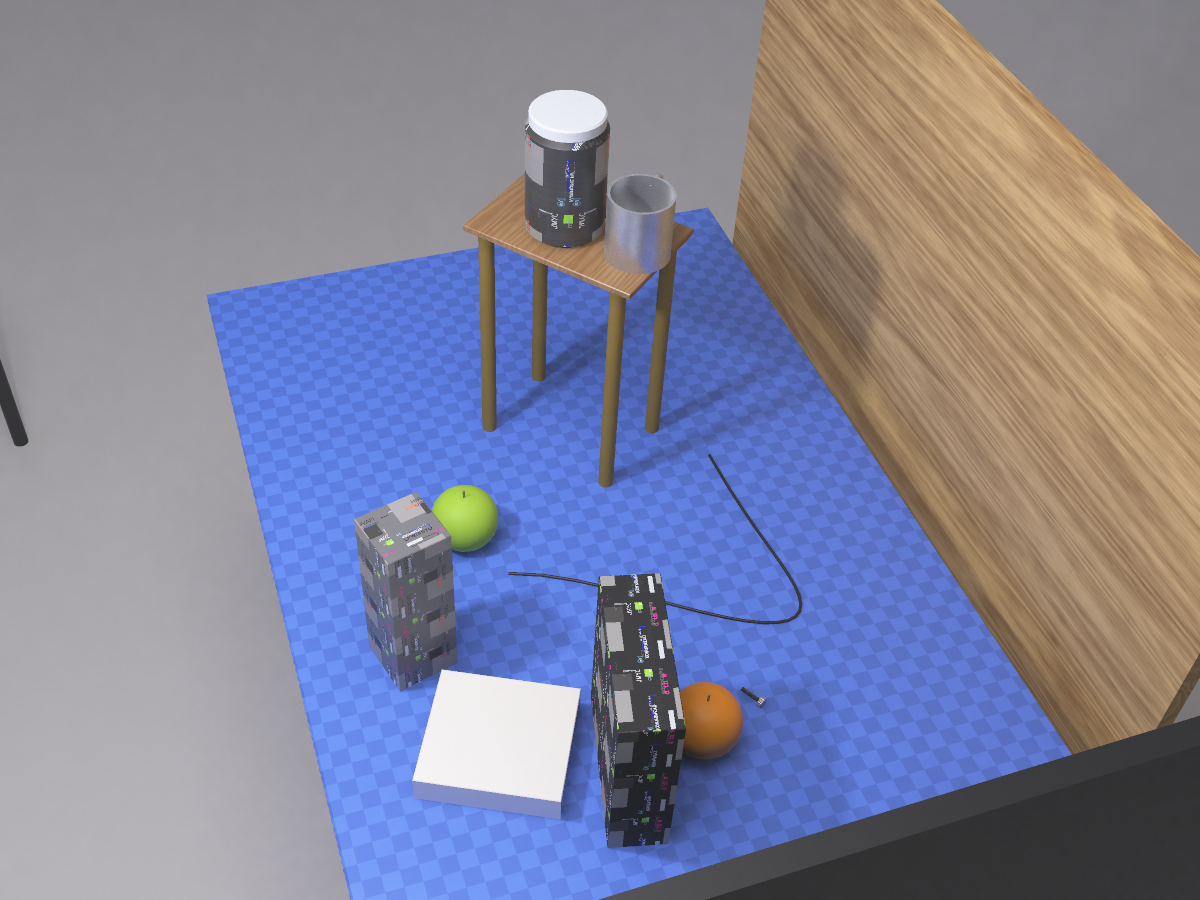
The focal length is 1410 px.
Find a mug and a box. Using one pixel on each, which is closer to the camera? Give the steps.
Mug: pixel (638, 231), depth ≈ 145.9 cm
Box: pixel (636, 710), depth ≈ 124.1 cm
Compare the depths: 124.1 < 145.9
Closer to the camera: box
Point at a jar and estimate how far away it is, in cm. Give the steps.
Location: (566, 168)
Edges: (566, 247), (567, 90)
Size in pixels = √((567 - 566)² + (247 - 90)²) = 157 px
Real size ≈ 16.4 cm
Depth = focal length × real size / size in pixels = 1410 × 16.4 / 157 = 147.3 cm
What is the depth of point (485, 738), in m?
1.408
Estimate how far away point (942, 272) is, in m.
1.620
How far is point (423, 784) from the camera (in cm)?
137.4
